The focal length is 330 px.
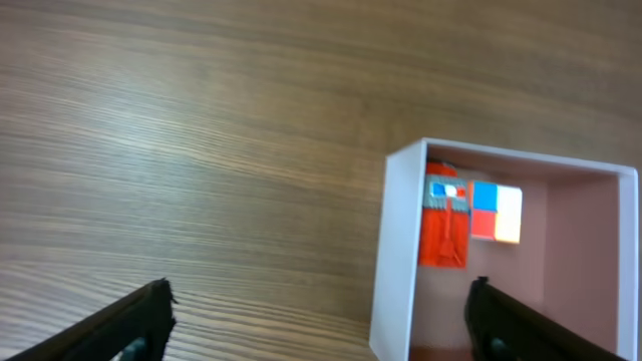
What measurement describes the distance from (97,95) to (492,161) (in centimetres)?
38.2

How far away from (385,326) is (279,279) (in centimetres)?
10.7

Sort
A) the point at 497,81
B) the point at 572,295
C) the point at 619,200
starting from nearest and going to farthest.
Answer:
the point at 619,200, the point at 572,295, the point at 497,81

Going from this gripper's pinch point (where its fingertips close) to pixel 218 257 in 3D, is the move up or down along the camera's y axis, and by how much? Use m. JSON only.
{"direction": "down", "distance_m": 0.039}

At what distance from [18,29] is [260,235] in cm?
30.7

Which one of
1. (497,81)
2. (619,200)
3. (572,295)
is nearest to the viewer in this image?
(619,200)

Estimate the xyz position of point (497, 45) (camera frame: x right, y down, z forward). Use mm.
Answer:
(201, -156, 370)

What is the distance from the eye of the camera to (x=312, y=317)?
31.7cm

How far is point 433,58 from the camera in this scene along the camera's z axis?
0.360m

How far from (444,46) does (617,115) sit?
223mm

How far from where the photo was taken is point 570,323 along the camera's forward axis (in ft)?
1.040

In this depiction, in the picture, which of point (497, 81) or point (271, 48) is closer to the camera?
point (271, 48)

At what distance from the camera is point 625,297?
27.7cm

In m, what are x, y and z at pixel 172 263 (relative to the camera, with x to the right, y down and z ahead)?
(-0.142, 0.077, 0.307)

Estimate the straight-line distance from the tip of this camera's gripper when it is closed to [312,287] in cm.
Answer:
23.5

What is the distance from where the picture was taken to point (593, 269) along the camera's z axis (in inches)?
11.87

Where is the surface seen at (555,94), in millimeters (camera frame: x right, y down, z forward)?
(270, -101, 373)

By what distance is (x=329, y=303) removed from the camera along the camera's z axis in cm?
32.0

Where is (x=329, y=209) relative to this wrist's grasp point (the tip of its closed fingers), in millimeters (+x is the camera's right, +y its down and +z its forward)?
(9, -6, 234)

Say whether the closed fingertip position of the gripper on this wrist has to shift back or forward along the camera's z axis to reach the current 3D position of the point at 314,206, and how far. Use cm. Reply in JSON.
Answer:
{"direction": "forward", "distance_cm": 23.2}

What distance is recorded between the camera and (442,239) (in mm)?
274

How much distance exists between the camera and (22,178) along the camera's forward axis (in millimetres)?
299

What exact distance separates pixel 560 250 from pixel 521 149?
4.44 inches

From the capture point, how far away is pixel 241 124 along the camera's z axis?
1.075 ft

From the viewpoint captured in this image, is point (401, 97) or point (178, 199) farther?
point (401, 97)

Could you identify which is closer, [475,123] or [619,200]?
[619,200]

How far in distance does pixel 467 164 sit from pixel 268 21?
25.5 centimetres
